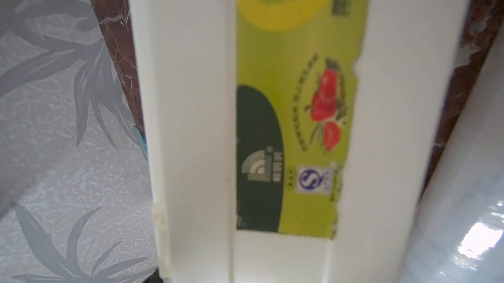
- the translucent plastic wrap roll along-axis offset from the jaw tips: 2.2 cm
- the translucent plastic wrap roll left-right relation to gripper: right
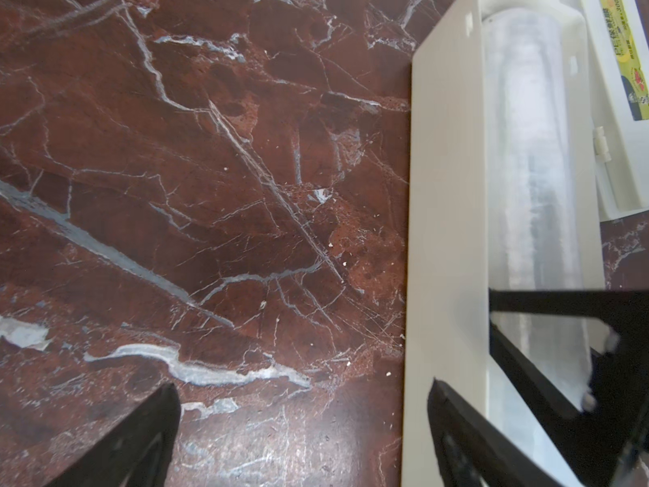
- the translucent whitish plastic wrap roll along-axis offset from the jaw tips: 9.8 cm
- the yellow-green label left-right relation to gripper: right
